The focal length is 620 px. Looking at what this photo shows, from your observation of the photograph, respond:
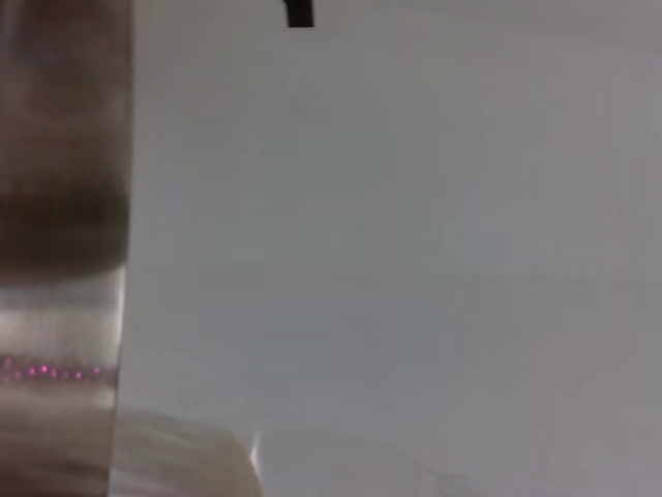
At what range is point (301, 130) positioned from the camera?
0.580 m

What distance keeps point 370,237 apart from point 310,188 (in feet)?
0.231

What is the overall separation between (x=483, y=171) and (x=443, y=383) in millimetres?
207

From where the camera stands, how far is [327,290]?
1.800 feet

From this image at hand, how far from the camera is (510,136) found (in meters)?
0.620

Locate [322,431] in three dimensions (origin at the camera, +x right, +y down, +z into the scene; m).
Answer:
(-0.013, 0.148, 0.514)

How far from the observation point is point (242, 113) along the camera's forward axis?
574 millimetres

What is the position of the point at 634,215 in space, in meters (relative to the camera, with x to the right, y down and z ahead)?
(0.289, -0.033, 0.615)

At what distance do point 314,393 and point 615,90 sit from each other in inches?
17.05

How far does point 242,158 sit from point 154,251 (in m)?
0.113

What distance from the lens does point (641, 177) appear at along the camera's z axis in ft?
2.048

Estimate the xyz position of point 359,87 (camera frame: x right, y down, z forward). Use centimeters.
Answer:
(2.0, -15.6, 60.2)

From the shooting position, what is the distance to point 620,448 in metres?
0.551

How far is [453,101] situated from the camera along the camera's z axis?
0.617 meters

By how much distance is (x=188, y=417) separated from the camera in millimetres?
495

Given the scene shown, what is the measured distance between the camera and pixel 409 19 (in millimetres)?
626

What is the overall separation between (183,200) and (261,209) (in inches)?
2.64

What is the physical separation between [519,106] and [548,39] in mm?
85
